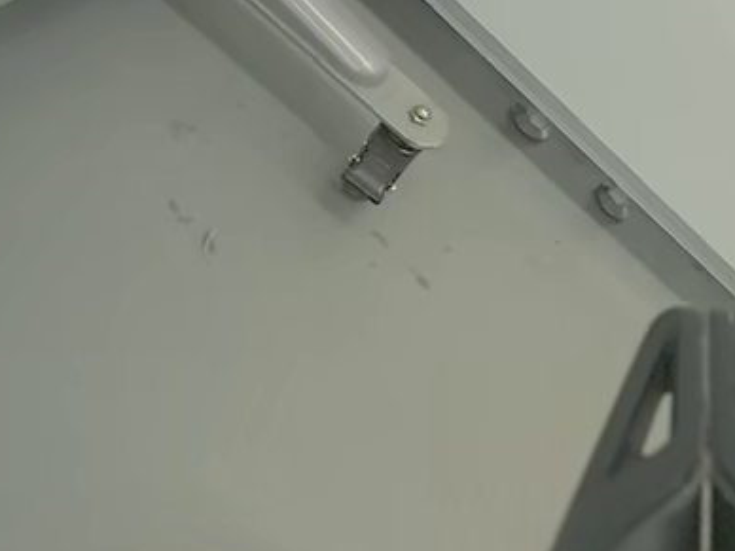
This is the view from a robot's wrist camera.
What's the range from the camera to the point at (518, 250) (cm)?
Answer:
73.7
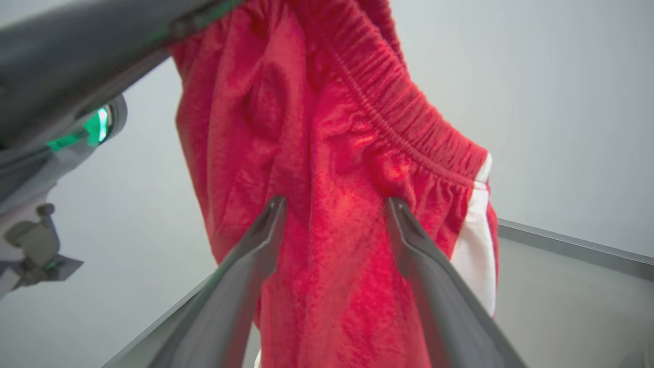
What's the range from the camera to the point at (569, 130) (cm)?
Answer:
45.9
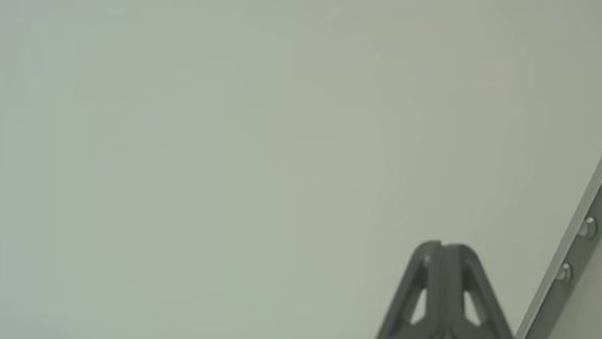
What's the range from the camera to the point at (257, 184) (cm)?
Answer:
72.5
